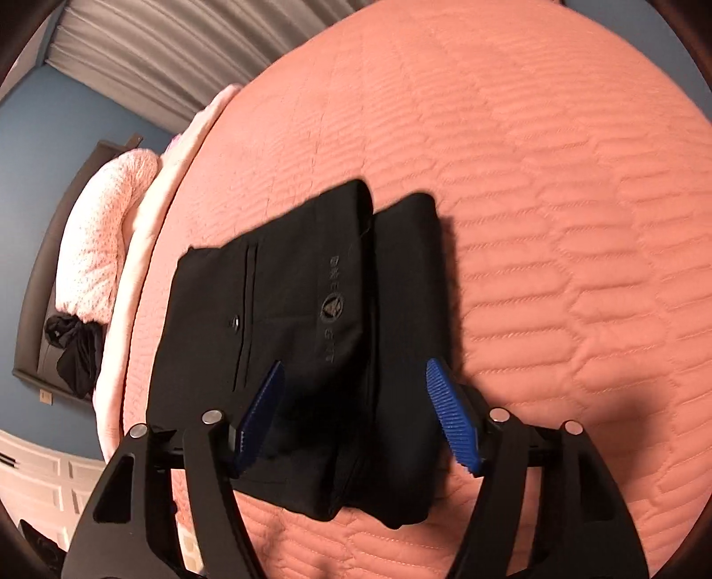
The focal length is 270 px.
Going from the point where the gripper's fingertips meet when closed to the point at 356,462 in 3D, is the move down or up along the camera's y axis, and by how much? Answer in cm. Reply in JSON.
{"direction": "down", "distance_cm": 5.7}

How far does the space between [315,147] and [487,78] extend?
0.725 feet

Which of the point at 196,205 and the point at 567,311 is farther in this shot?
the point at 196,205

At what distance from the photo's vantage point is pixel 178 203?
2.008ft

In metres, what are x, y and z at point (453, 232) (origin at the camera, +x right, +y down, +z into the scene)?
(0.062, -0.036, 0.170)

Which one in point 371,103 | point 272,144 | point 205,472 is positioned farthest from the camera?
point 272,144

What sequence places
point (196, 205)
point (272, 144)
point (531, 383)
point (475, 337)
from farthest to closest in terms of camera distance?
1. point (196, 205)
2. point (272, 144)
3. point (475, 337)
4. point (531, 383)

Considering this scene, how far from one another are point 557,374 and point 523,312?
0.04 meters

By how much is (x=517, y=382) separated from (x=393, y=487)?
8.5cm

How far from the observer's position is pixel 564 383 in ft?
0.35

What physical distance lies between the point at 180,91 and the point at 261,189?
67.51 inches

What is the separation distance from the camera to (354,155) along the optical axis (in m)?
0.26

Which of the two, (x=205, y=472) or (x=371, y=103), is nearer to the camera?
(x=205, y=472)

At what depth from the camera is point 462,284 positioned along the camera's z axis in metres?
0.16

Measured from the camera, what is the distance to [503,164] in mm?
165

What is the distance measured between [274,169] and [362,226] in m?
0.24

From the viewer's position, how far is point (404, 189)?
8.08 inches

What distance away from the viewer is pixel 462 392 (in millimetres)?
89

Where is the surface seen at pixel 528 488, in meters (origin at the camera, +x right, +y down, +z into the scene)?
(0.090, 0.106, 0.093)

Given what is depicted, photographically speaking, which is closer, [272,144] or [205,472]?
[205,472]

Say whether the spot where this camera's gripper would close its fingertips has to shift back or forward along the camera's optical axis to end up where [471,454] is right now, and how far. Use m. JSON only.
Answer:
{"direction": "back", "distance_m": 0.064}

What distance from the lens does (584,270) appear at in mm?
116

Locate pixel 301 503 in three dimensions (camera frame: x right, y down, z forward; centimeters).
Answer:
(-3.4, 12.6, 12.0)

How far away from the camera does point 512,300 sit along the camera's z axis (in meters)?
0.14

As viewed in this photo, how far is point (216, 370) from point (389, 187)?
21.6 centimetres

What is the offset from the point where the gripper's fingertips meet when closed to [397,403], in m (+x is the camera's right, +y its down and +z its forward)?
(0.019, 0.023, 0.001)

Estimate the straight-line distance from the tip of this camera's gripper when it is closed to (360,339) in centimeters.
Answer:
1.6
